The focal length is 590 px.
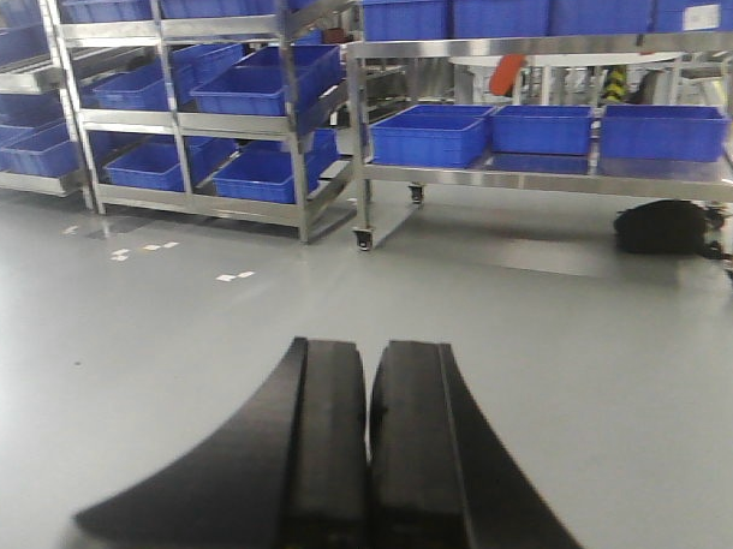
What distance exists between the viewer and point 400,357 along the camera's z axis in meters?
0.112

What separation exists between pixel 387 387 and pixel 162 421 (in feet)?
5.465

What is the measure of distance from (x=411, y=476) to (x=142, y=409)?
1751 mm

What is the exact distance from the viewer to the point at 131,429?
5.262 ft

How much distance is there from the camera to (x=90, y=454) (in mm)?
1517

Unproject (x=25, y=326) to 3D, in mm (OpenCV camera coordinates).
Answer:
(-1233, 186, 2163)

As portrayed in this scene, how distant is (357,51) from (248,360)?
3.888 ft

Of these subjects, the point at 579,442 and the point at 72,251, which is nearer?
the point at 579,442

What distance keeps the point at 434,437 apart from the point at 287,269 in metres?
2.386

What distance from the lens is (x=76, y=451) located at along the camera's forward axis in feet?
5.033

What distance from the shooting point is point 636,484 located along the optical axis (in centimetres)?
136.3

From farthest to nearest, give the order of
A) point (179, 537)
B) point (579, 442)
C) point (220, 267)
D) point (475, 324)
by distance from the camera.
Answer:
point (220, 267)
point (475, 324)
point (579, 442)
point (179, 537)

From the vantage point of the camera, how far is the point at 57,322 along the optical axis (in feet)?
7.164

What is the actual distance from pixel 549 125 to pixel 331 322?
1120 millimetres

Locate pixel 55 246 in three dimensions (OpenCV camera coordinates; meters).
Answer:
(-1.472, -0.132, 2.818)

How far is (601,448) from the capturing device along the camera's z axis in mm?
1467

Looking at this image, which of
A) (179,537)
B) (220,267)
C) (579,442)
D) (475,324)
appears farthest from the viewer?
(220,267)

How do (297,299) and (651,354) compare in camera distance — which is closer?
(651,354)

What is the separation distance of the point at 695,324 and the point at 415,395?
81.77 inches

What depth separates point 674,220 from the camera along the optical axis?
2323 mm

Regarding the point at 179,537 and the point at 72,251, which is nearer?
the point at 179,537

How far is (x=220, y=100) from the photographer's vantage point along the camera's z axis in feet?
8.374

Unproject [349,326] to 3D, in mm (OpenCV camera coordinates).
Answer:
(-59, 175, 2029)
